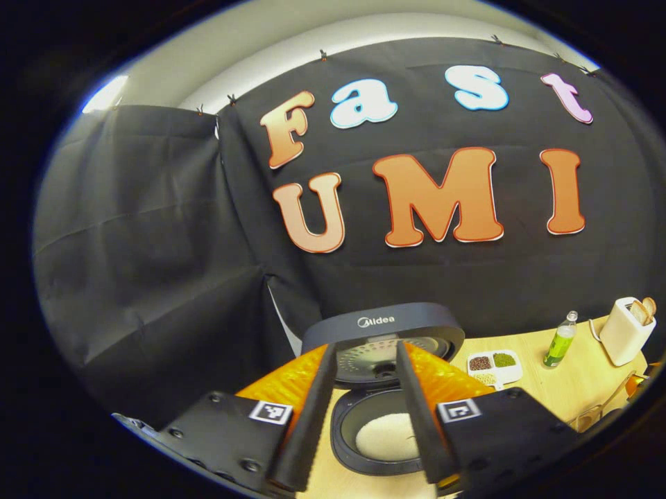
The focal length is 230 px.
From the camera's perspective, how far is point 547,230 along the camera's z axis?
396 millimetres

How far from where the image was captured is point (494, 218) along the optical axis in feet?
1.58

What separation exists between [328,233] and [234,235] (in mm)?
483

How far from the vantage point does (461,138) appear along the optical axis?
18.28 inches

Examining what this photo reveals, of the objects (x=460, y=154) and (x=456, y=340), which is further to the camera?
(x=460, y=154)

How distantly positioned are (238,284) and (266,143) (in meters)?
0.70

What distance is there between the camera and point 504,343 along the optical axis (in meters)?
0.49

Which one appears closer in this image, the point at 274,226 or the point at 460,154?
the point at 460,154

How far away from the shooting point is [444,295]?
0.62 meters

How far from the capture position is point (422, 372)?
0.09 meters

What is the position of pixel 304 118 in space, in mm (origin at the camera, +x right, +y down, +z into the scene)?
(-122, -554, 696)

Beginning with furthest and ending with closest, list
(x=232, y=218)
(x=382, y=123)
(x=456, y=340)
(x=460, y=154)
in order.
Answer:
(x=232, y=218) → (x=382, y=123) → (x=460, y=154) → (x=456, y=340)

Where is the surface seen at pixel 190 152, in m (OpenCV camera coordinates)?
(-0.669, -0.501, 0.769)

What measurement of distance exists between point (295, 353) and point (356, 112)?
142.5cm

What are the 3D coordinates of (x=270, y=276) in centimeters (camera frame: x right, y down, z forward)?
(-31.4, 15.3, 107.7)

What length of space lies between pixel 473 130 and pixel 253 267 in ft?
3.52

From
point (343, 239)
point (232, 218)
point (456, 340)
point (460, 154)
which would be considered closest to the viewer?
point (456, 340)

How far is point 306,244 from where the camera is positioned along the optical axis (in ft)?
2.77

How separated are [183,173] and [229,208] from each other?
30.5cm

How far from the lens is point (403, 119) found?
0.53m

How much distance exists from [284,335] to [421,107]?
1348mm

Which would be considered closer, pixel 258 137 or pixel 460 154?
pixel 460 154

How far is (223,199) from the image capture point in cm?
93.4
